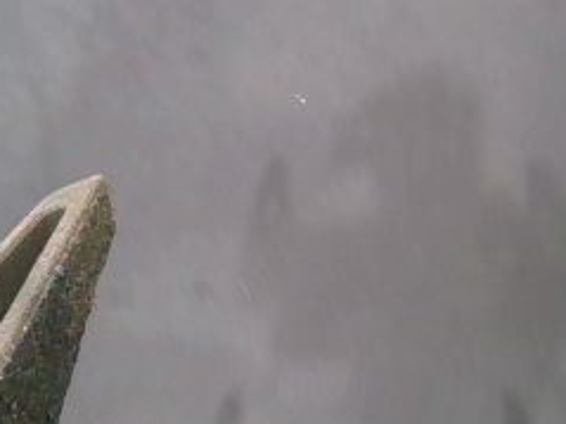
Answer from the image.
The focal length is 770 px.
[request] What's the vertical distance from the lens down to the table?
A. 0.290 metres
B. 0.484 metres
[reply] A
